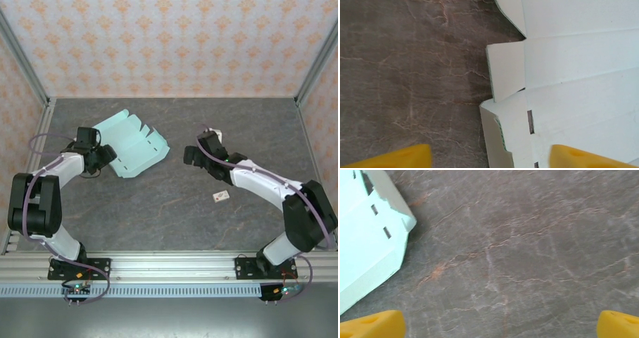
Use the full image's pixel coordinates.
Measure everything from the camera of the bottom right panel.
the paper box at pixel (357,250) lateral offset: left by 18.7 cm
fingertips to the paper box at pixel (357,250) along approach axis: 16.5 cm
